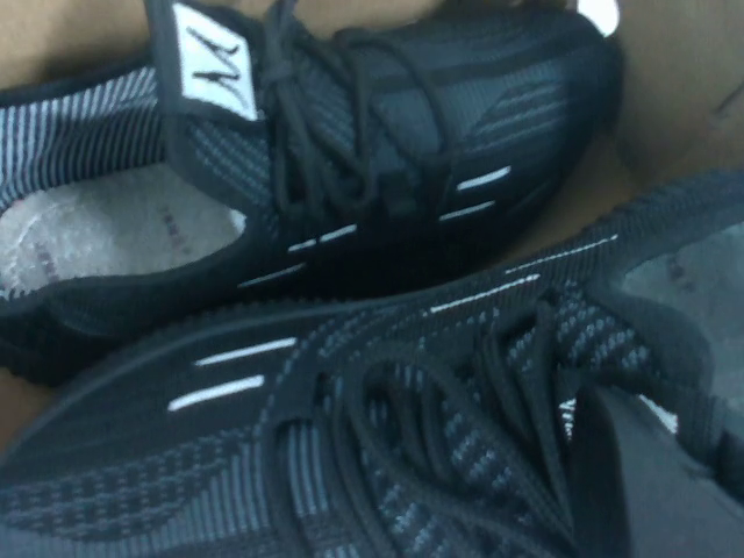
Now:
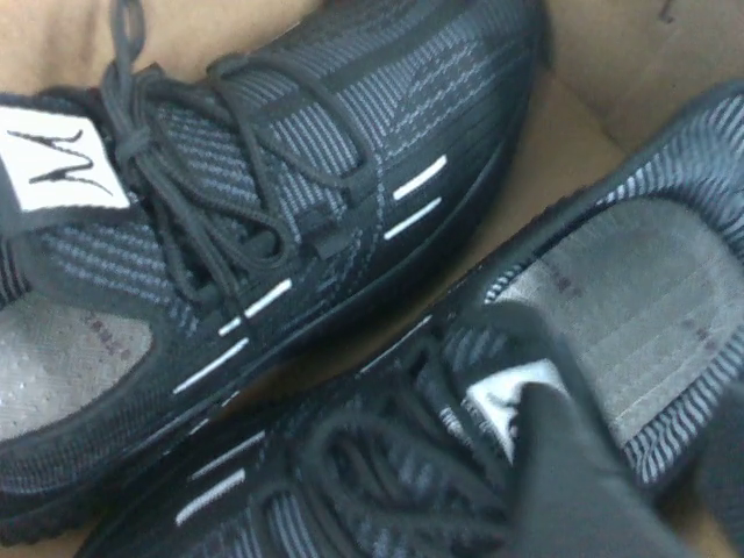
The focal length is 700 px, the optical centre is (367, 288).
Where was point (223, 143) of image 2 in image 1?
[339, 96]
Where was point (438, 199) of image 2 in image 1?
[491, 202]
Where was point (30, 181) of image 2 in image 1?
[193, 75]
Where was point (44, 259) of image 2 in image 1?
[183, 139]
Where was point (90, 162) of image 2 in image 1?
[237, 75]
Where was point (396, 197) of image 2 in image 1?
[460, 187]
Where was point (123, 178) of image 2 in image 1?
[258, 97]
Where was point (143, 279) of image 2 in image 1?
[249, 181]
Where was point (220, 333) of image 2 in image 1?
[289, 249]
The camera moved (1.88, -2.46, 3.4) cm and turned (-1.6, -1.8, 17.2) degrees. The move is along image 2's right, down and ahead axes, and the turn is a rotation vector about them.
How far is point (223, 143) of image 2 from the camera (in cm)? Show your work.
Match in image 1: (339, 96)
Lens distortion: small
Without the rotation = (339, 96) rotated by (1.6, 1.8, -17.2) degrees = (302, 89)
Disparity in x = 302 − 223 = 79 px
Pixels from centre = 302 − 367 = -65 px
Depth = (focal length × move right − pixels from centre × move ahead) / disparity = (700 × 1.88 − (-65) × 3.4) / 79 = (1316 − (-221)) / 79 = 1537 / 79 = 19.5 cm
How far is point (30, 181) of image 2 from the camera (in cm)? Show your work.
Match in image 1: (193, 75)
Lens distortion: small
Without the rotation = (193, 75) rotated by (1.6, 1.8, -17.2) degrees = (157, 114)
Disparity in x = 157 − 30 = 127 px
Pixels from centre = 157 − 367 = -210 px
Depth = (focal length × move right − pixels from centre × move ahead) / disparity = (700 × 1.88 − (-210) × 3.4) / 127 = (1316 − (-714)) / 127 = 2030 / 127 = 16.0 cm
